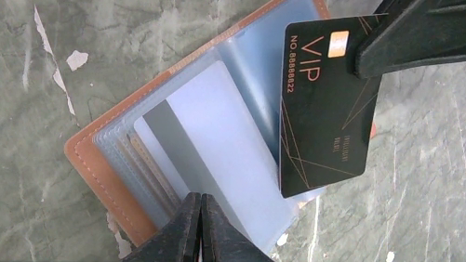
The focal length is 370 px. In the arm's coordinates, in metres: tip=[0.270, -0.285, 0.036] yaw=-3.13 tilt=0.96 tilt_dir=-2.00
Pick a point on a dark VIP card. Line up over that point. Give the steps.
Dark VIP card: pixel (327, 107)
Spot straight below the gripper: (178, 194)
Offset right in the picture ≈ 0.064 m
Offset up in the picture ≈ 0.041 m
Picture right, in the arm's axes = (cos(yaw), sin(yaw)) = (cos(-3.13), sin(-3.13)) = (-1.000, -0.012)
Picture up, in the arm's axes = (-sin(yaw), cos(yaw)) = (0.012, -1.000)
Move = offset right * picture right + offset up * picture up = 0.064 * (-1.000, -0.012) + 0.041 * (0.012, -1.000) = (-0.064, -0.042) m
Goal = tip + move = (0.270, -0.285) + (-0.064, -0.042) = (0.206, -0.327) m
Distance to move = sqrt((-0.064)^2 + (-0.042)^2) = 0.077 m
Lined up before moving (within 0.02 m)? 0.077 >= 0.02, so no
